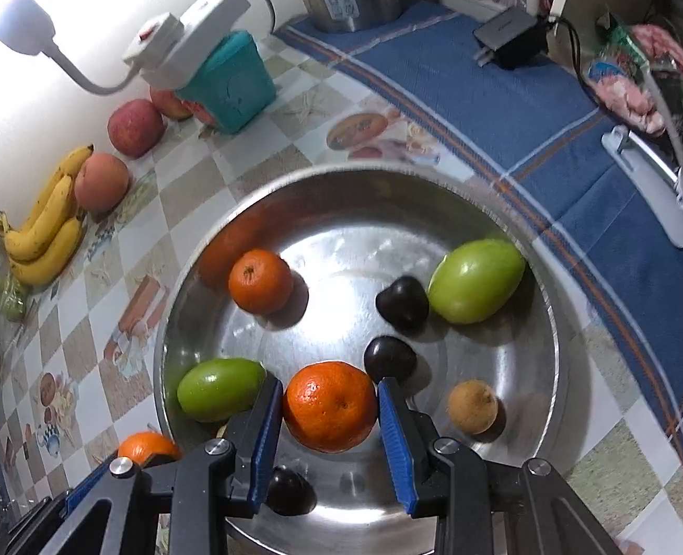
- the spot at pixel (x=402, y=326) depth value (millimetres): 167
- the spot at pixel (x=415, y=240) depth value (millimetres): 194
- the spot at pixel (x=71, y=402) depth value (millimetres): 227
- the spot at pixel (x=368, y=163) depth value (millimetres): 185
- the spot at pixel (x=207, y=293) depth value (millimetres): 201
